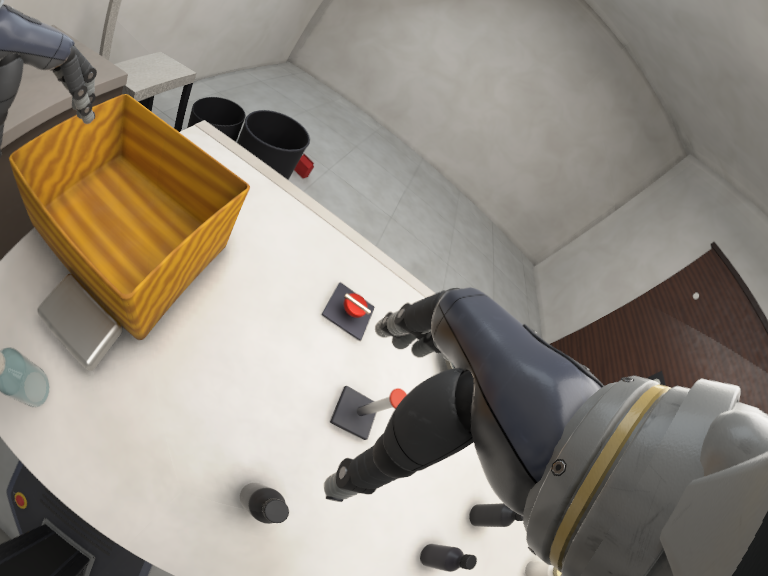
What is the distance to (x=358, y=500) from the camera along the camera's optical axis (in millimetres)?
423

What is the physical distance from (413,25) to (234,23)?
5.829 feet

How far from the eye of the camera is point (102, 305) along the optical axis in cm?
30.9

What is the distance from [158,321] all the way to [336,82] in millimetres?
3515

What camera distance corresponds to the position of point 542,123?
260.4cm

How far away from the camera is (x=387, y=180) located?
2.53 meters

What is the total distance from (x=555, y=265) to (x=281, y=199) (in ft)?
11.88

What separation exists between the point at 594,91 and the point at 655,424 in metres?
3.67

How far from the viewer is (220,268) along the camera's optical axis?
490 millimetres

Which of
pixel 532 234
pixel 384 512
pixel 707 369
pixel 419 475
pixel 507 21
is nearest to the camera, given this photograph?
pixel 384 512

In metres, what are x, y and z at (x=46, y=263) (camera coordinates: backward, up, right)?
(-0.268, 0.041, -0.561)

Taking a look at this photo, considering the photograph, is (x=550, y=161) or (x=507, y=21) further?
(x=550, y=161)

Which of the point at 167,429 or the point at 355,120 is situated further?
the point at 355,120

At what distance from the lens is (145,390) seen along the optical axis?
0.32 metres

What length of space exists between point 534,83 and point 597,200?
1.60m

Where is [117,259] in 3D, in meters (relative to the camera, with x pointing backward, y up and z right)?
(-0.359, 0.047, -0.442)

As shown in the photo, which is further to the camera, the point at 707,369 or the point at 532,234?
the point at 532,234

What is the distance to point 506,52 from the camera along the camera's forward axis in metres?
2.21

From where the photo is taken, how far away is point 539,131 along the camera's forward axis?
2.68 m

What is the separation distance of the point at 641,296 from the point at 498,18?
116.35 inches

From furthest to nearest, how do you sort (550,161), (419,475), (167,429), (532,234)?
(532,234) > (550,161) > (419,475) > (167,429)

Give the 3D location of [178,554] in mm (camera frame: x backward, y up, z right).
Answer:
(-222, -363, -280)

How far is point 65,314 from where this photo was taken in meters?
0.26
